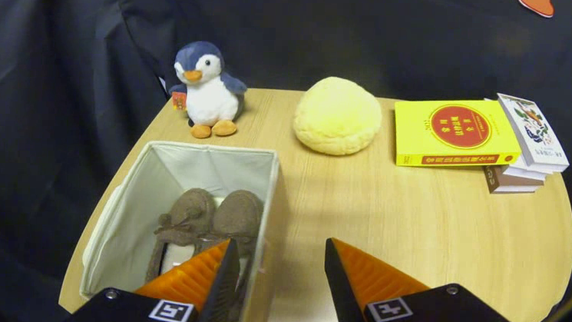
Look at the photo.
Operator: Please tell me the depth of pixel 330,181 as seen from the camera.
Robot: Approximately 0.465 m.
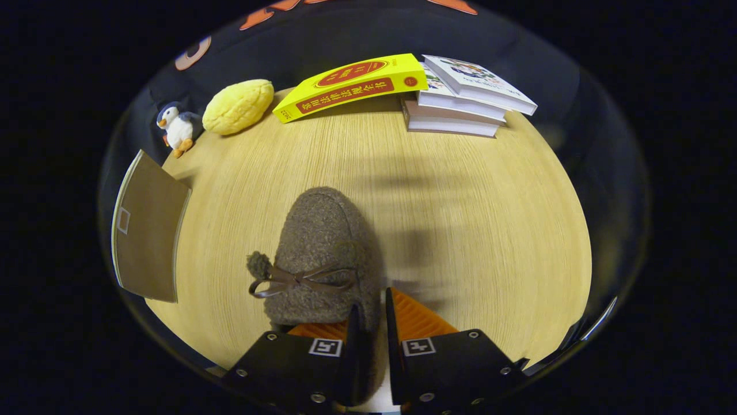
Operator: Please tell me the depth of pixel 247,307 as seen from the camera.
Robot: Approximately 0.163 m.
